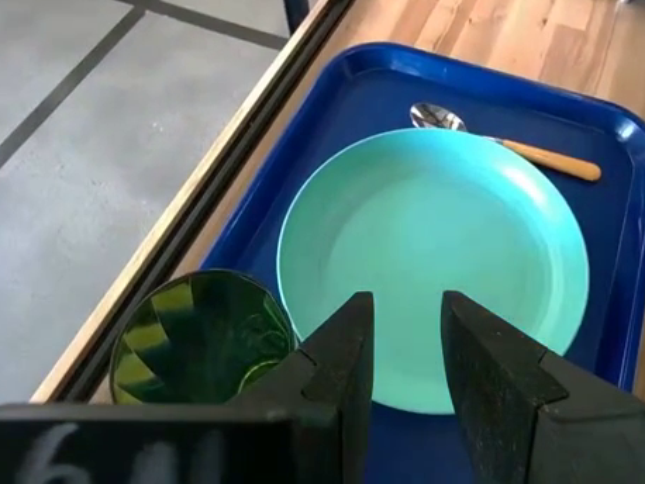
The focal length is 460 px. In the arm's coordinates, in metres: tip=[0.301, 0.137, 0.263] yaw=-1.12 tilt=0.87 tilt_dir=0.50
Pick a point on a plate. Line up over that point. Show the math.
Plate: pixel (428, 215)
Where the gripper would land: (404, 436)
Error right in the picture ≈ 0.028 m
Error up in the picture ≈ 0.186 m
Picture right, in the arm's axes = (cos(yaw), sin(yaw)) = (cos(-1.12), sin(-1.12)) = (0.436, -0.900)
Picture up, in the arm's axes = (-sin(yaw), cos(yaw)) = (0.900, 0.436)
Move = error right × picture right + error up × picture up = 0.028 × (0.436, -0.900) + 0.186 × (0.900, 0.436) = (0.180, 0.056) m
Target = tip + move = (0.301, 0.137) + (0.180, 0.056) = (0.481, 0.193) m
Distance to move = √(0.180² + 0.056²) = 0.189 m
Lined up before moving (within 0.02 m)? 0.189 ≥ 0.02, so no
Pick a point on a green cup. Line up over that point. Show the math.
Green cup: pixel (206, 335)
Where the gripper would land: (404, 436)
Error right in the picture ≈ -0.122 m
Error up in the picture ≈ 0.047 m
Picture right, in the arm's axes = (cos(yaw), sin(yaw)) = (cos(-1.12), sin(-1.12)) = (0.436, -0.900)
Picture up, in the arm's axes = (-sin(yaw), cos(yaw)) = (0.900, 0.436)
Move = error right × picture right + error up × picture up = -0.122 × (0.436, -0.900) + 0.047 × (0.900, 0.436) = (-0.011, 0.130) m
Target = tip + move = (0.301, 0.137) + (-0.011, 0.130) = (0.290, 0.267) m
Distance to move = √((-0.011)² + 0.130²) = 0.130 m
Lined up before moving (within 0.02 m)? 0.130 ≥ 0.02, so no
